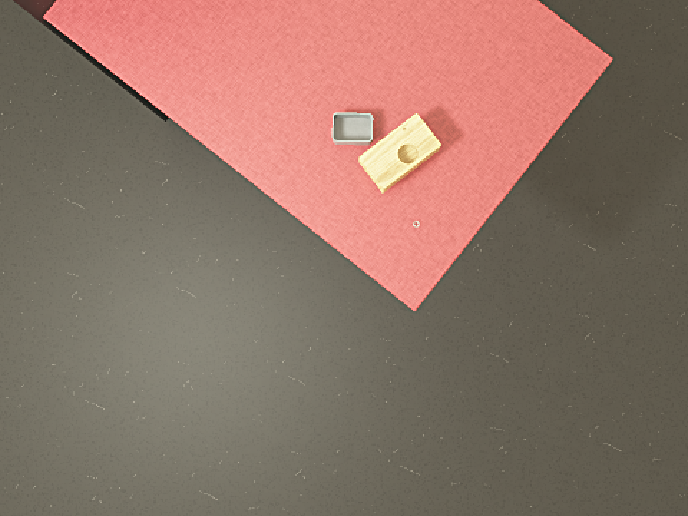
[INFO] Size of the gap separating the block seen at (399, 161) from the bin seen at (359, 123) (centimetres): 1.3cm
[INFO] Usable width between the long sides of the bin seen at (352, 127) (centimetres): 4.4cm
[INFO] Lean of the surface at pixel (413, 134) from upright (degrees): 89 degrees
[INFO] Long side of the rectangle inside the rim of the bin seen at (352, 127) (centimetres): 6.4cm
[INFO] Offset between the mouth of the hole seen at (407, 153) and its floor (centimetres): 2.0cm
